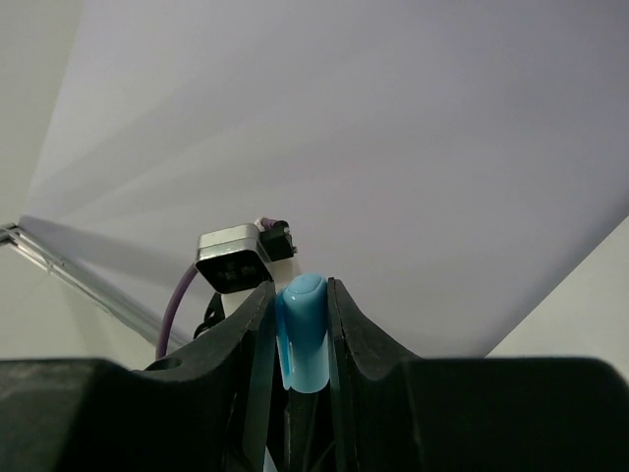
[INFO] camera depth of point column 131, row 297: 80.5cm
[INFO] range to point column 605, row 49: 50.5cm
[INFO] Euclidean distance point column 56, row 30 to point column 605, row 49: 84.8cm
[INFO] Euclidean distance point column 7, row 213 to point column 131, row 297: 32.3cm
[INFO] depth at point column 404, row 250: 65.5cm
